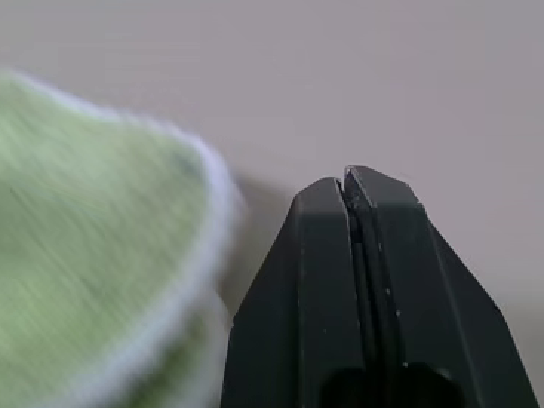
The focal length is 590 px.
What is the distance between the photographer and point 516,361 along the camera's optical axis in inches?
2.44

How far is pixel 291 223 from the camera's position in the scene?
0.253 feet

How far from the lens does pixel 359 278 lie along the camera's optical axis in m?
0.070

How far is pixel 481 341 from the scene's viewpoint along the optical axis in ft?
0.205

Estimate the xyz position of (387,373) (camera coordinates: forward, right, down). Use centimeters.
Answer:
(6.1, 1.2, 1.7)

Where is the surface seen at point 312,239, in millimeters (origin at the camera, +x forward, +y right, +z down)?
(72, 5, 4)

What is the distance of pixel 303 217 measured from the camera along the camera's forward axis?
0.076 meters

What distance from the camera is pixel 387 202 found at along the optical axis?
77 millimetres

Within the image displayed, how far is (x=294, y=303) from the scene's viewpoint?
0.067 metres

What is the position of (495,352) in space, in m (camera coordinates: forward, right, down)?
(0.062, 0.024, 0.016)

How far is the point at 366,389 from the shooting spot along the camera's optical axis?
61 mm

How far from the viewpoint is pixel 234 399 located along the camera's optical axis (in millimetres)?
59
